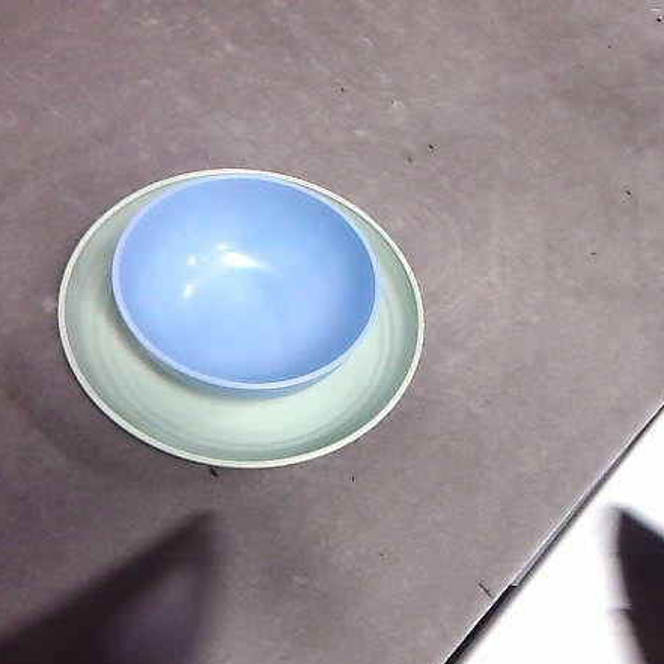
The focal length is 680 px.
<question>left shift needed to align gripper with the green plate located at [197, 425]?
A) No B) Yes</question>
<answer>B)</answer>
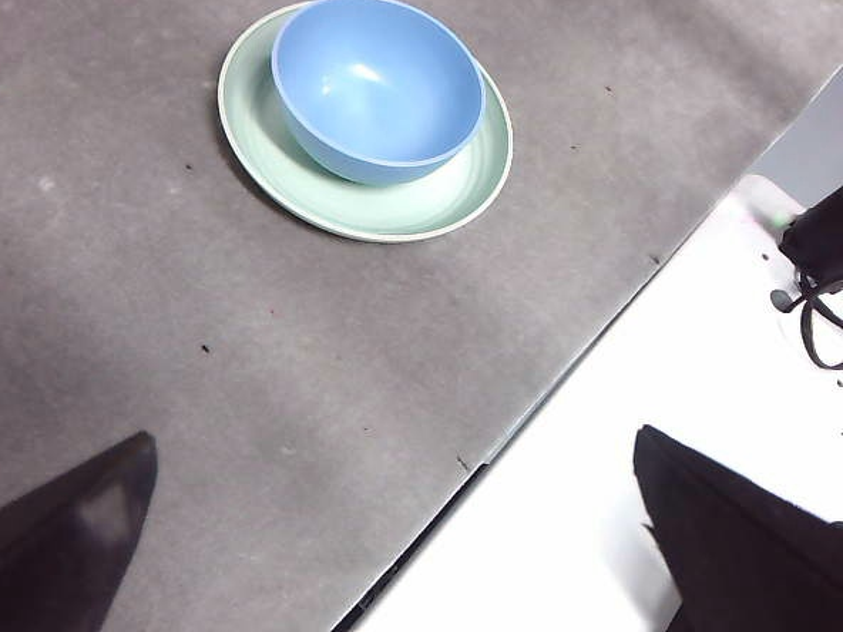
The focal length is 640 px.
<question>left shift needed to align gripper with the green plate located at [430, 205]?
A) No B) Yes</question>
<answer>A)</answer>
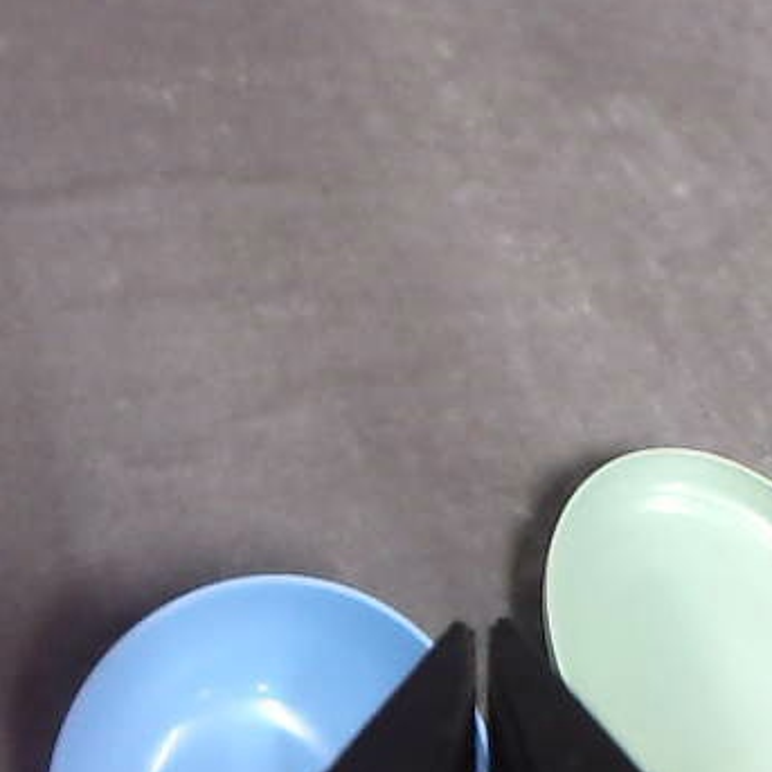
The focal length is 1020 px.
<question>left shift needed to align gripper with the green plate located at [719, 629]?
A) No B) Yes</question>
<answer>A)</answer>
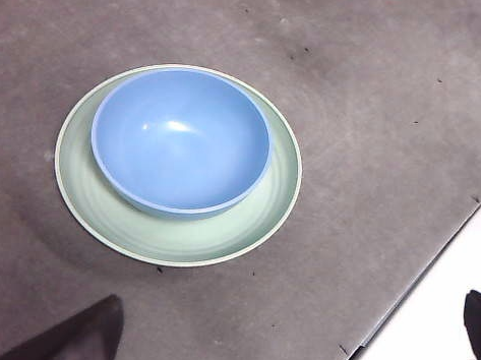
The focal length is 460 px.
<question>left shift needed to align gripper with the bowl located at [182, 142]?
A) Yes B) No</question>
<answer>A)</answer>
